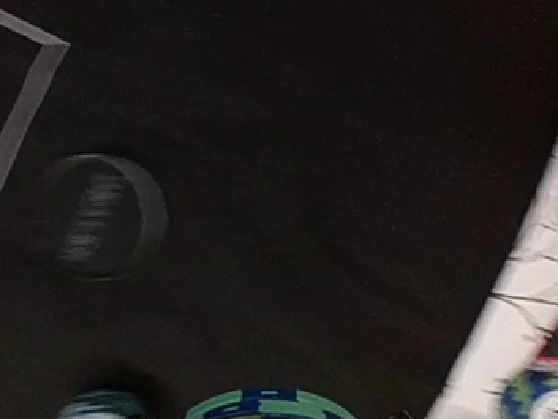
At what distance from the camera does the spot at (57, 128) appear? Reply in plain English.

The spot at (57, 128) sits 241 millimeters from the camera.

Estimate the distance from the camera to the spot at (82, 298). Reply in plain English.

The camera's distance to the spot at (82, 298) comes out to 246 millimeters.

Tell me how far it is between the spot at (239, 266) and the spot at (29, 169). Reply in plain English.

Measured in 3D, the distance from the spot at (239, 266) to the spot at (29, 169) is 112 millimeters.

From where this photo was taken, how far away is the spot at (435, 201)? Reply in plain English.

The distance between the lens and the spot at (435, 201) is 247 millimeters.

Give the 3D distance separating the spot at (380, 119) and the spot at (82, 298). Reply in plain English.

Between the spot at (380, 119) and the spot at (82, 298), the distance is 164 millimeters.

Depth estimate for the spot at (380, 119), please. Reply in plain English.

In camera coordinates, the spot at (380, 119) has a depth of 244 millimeters.

